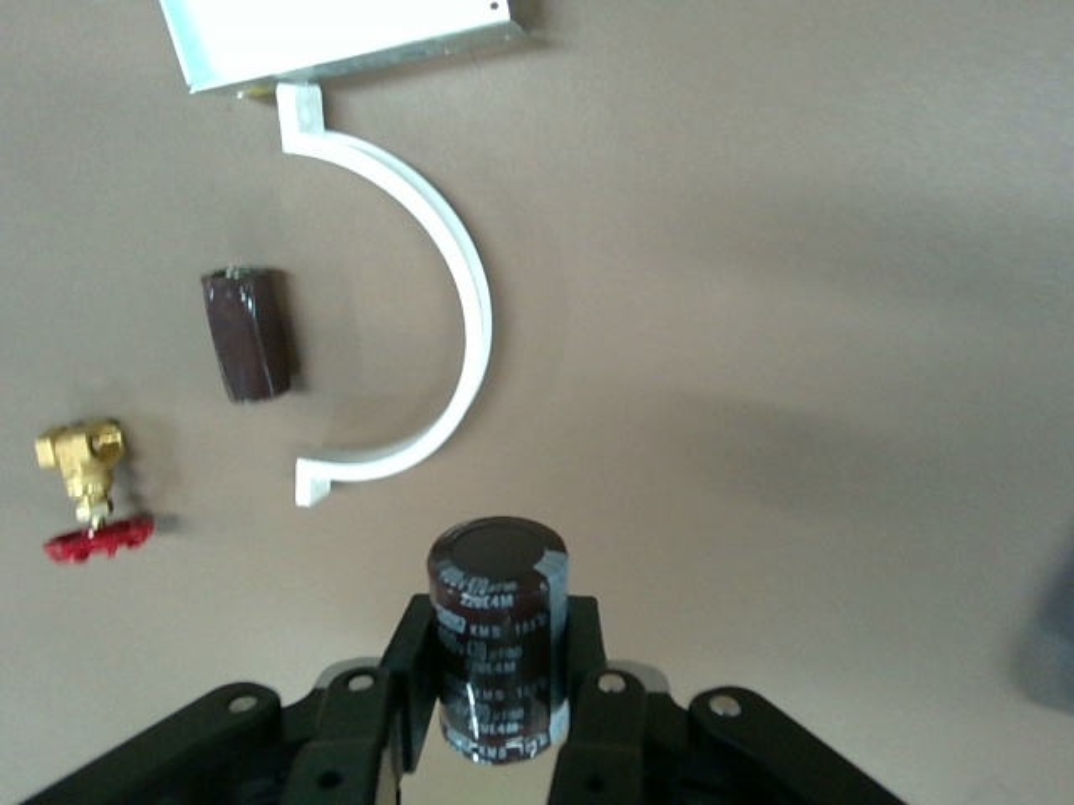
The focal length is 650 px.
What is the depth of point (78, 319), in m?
0.340
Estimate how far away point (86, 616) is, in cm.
42.7
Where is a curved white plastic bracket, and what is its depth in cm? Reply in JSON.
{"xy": [304, 133], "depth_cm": 26.5}
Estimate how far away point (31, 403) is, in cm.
36.5
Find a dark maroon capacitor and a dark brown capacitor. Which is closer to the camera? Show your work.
Dark maroon capacitor: pixel (497, 569), depth ≈ 13.1 cm
Dark brown capacitor: pixel (240, 294), depth ≈ 29.8 cm
Depths: 13.1 < 29.8
Answer: dark maroon capacitor
